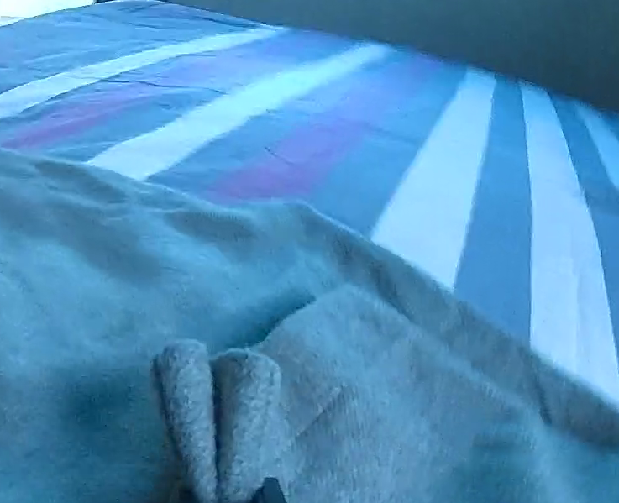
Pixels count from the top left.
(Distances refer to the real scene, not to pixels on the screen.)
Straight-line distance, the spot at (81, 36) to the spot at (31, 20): 19.1 centimetres.
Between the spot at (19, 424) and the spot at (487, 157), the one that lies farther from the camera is the spot at (487, 157).
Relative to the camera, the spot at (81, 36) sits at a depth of 82.6 centimetres.
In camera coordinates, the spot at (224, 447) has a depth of 12.9 centimetres.
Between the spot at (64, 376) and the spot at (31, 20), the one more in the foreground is the spot at (64, 376).
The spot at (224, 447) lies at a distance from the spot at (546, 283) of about 28.8 centimetres.
